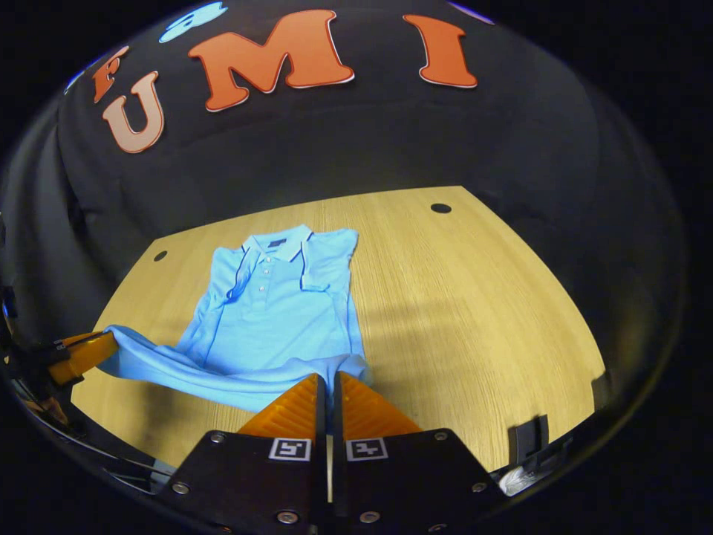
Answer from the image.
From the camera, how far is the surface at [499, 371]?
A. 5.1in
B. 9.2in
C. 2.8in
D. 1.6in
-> B.
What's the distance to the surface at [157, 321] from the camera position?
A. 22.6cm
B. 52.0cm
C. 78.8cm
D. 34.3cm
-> D.
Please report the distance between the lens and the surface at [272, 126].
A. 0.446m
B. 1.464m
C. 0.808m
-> A.
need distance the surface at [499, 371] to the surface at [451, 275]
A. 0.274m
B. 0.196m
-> B.
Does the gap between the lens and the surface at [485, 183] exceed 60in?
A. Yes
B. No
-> B.
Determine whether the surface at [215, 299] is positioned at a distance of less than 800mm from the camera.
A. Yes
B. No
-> A.
